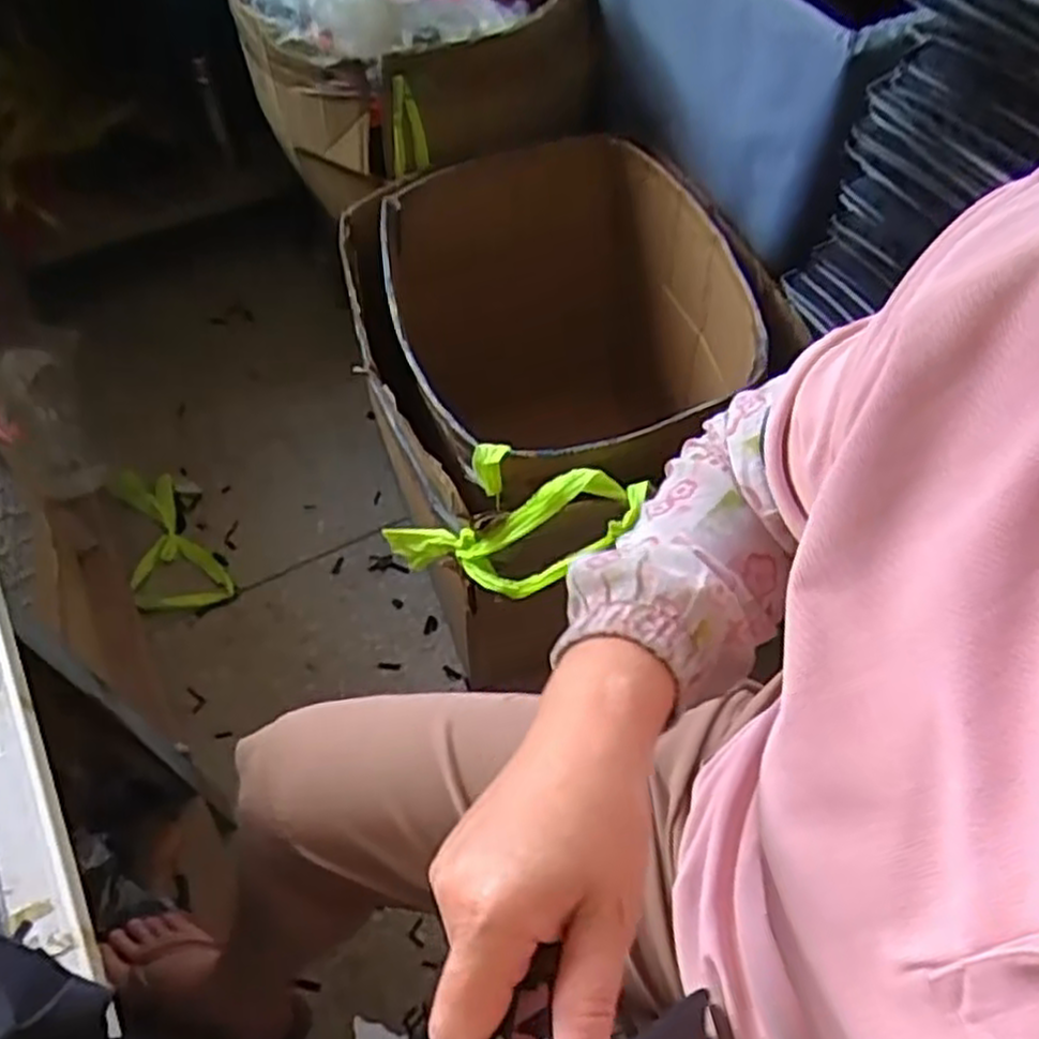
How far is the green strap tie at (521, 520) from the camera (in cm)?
87.9
